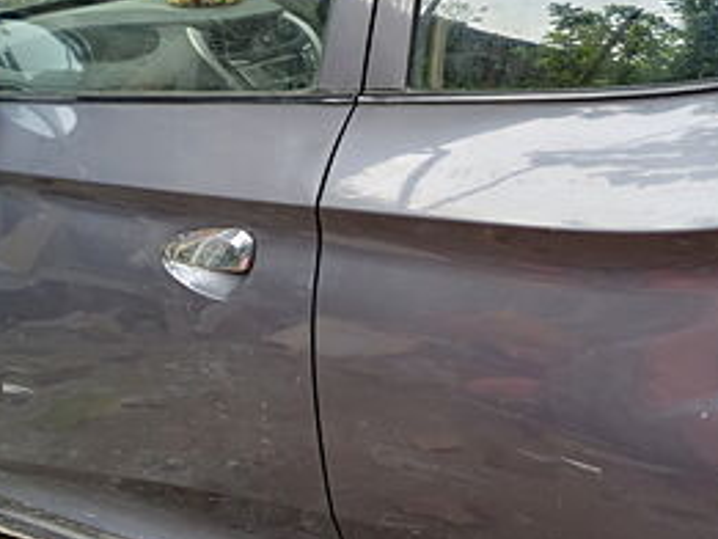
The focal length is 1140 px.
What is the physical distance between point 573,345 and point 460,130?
332mm

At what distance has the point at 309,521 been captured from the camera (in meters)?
1.81

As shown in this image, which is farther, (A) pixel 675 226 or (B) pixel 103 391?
(B) pixel 103 391

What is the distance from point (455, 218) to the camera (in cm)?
148

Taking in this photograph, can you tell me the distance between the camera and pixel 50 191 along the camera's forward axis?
1992 mm

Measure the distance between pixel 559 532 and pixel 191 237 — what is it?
0.71 meters

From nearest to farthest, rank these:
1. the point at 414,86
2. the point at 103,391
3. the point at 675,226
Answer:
the point at 675,226 < the point at 414,86 < the point at 103,391

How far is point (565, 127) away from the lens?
4.64 feet

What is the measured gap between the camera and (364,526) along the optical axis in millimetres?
1731

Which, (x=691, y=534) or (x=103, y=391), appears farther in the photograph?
(x=103, y=391)

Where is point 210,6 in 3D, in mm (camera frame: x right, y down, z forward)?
(-259, -465, 2023)

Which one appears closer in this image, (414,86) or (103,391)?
(414,86)

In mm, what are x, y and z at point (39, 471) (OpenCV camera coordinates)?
(-582, 369, 2232)

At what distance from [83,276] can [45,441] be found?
388mm

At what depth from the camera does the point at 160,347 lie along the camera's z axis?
1869mm

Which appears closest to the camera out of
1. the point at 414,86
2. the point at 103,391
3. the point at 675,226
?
the point at 675,226

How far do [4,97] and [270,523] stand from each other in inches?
35.6

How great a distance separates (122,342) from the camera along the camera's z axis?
193 centimetres

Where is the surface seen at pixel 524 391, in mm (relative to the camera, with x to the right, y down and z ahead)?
(212, 155, 1454)

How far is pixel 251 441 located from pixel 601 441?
0.62 m

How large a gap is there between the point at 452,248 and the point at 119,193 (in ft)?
2.08

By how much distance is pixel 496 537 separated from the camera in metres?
1.56

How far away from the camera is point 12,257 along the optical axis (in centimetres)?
207
